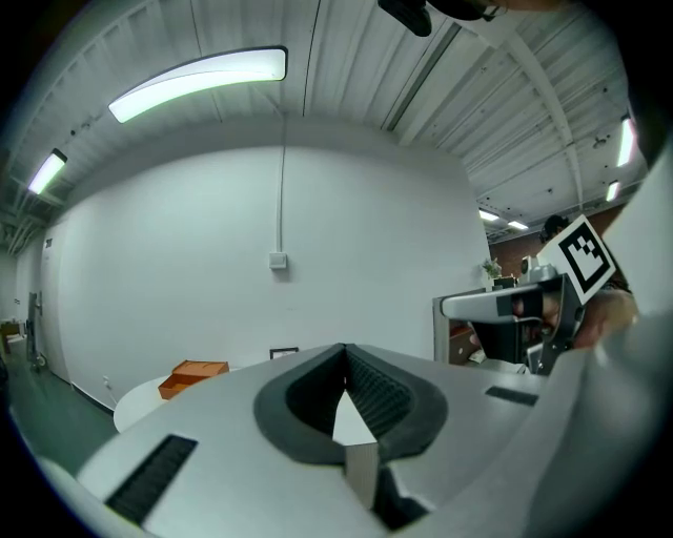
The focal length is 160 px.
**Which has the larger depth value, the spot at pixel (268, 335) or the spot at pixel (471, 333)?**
spot at pixel (471, 333)

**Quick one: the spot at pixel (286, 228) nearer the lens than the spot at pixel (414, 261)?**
Yes.

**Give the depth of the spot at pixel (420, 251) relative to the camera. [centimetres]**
106.0

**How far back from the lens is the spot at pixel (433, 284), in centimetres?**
105.4

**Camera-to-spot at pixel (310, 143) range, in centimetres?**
98.8

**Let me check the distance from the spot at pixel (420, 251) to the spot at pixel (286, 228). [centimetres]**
90.9

